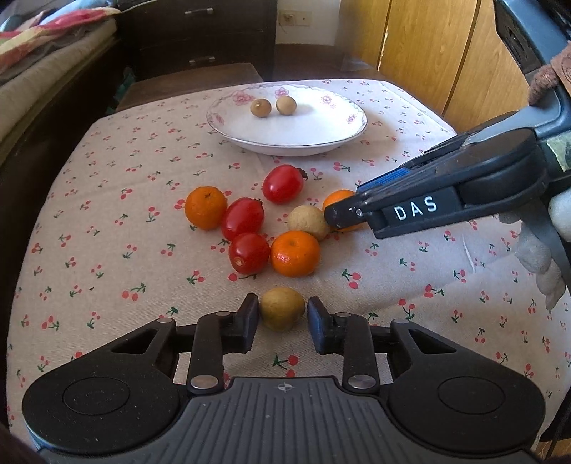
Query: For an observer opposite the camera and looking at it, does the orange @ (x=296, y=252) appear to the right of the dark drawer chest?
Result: no
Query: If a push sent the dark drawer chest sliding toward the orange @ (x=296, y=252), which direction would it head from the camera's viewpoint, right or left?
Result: right
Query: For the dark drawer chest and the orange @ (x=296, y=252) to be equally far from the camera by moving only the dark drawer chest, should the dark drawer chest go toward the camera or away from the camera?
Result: toward the camera
